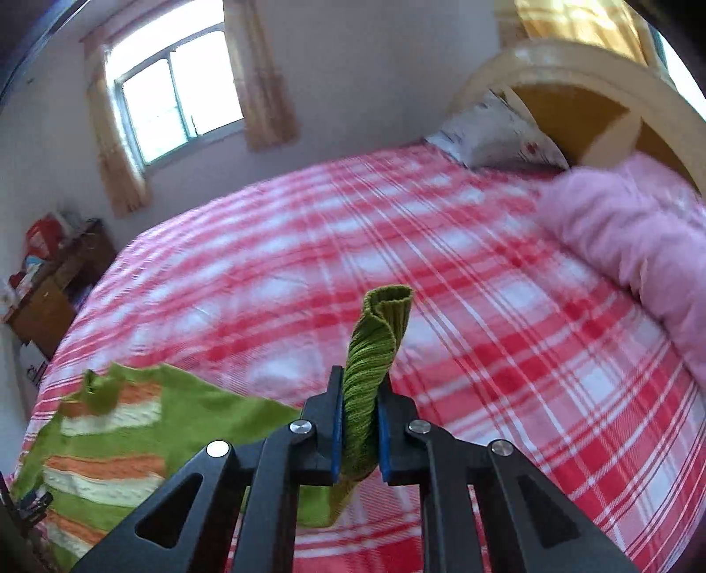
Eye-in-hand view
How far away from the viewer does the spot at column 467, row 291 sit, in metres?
Roughly 0.359 metres from the viewpoint.
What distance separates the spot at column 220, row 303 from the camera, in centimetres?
It's about 44.5 centimetres away.
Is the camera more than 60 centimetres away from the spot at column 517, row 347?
Nope.
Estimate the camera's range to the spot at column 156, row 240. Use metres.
The spot at column 156, row 240 sits about 0.888 metres away.
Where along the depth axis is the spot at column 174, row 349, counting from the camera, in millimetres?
About 376 millimetres.
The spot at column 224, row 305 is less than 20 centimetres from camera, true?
Nope.
